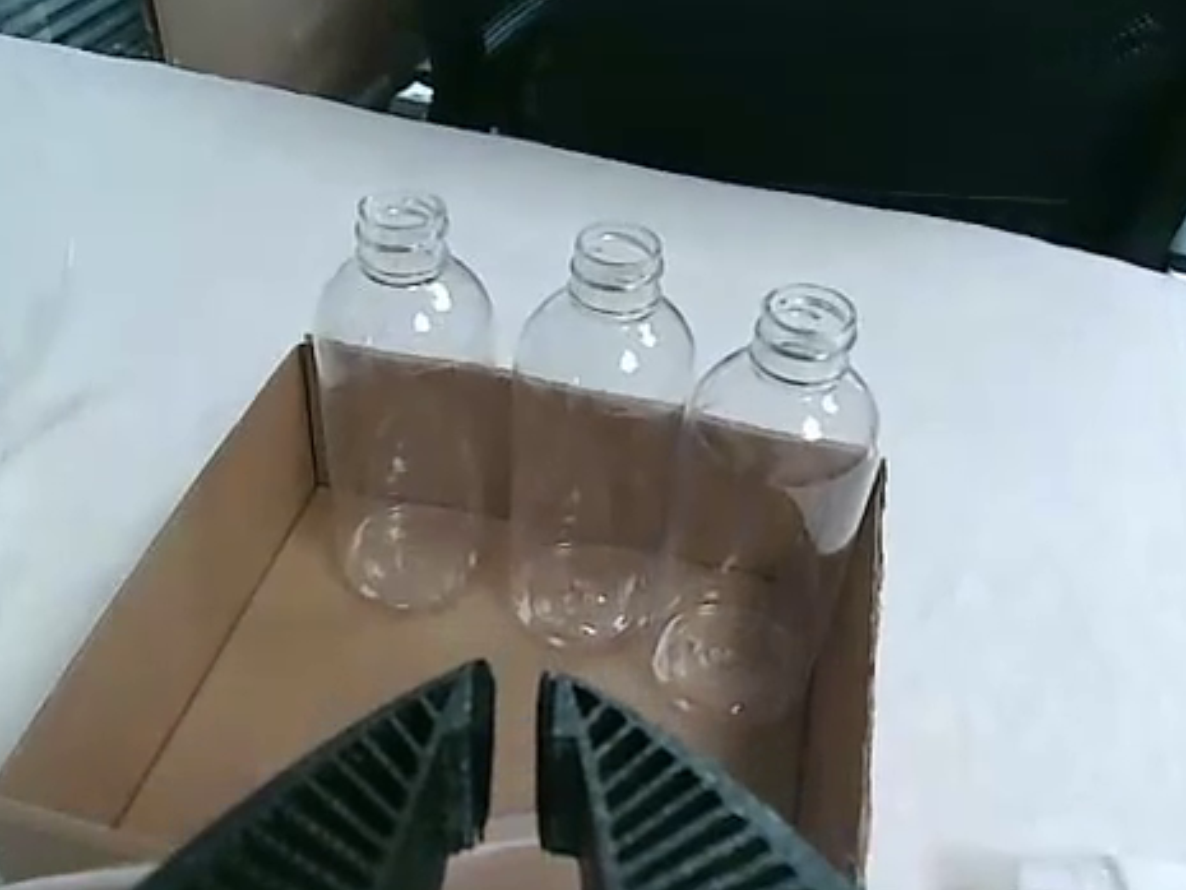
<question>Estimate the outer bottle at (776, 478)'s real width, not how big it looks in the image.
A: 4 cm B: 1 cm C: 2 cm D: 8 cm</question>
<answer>A: 4 cm</answer>
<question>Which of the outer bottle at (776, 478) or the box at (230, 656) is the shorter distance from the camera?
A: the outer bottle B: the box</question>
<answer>A: the outer bottle</answer>
